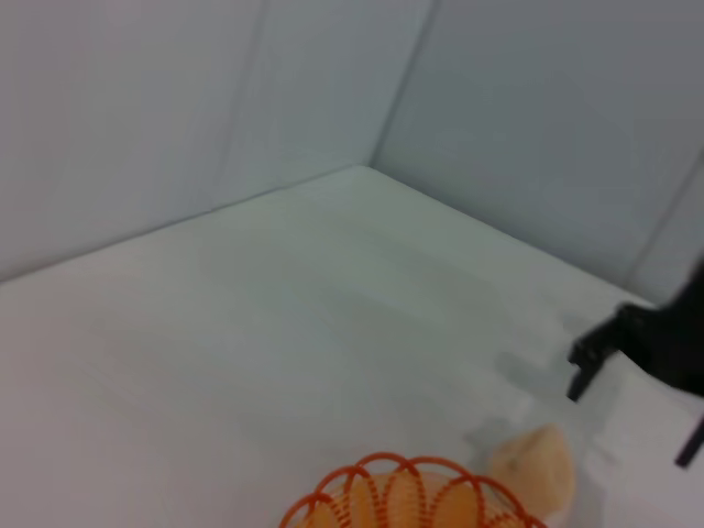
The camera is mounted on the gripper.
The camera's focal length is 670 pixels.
Query: Checking: how far is the spot at pixel (501,408) from my camera right now?
Result: Estimated at 541 mm.
Query: Can you tell how far the pastry near (540,472) is from the camera?
Result: Estimated at 429 mm.
Query: Depth to the spot at pixel (238,485), please.
Result: Close to 380 mm.
Query: What's the distance between the pastry near (540,472) and the spot at pixel (426,190)?
Result: It comes to 587 mm.
